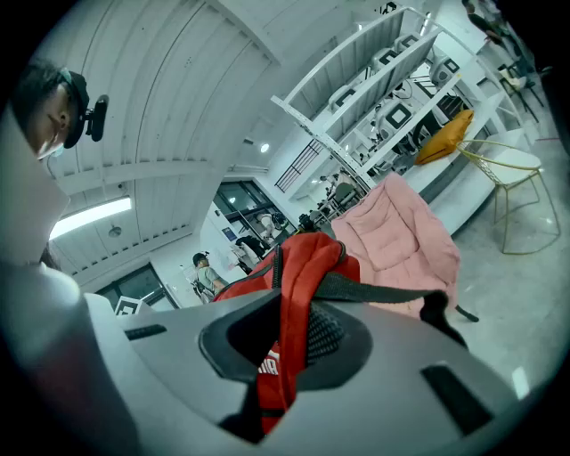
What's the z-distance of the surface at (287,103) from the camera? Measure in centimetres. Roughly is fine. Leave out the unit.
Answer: 87
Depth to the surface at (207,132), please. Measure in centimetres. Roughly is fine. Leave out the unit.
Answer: 155
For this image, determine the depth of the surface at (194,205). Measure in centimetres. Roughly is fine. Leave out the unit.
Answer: 262
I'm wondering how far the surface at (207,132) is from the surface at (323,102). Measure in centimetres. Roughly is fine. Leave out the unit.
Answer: 161
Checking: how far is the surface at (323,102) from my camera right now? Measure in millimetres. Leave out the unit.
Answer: 1172
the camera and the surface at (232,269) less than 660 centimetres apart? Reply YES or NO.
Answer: YES.
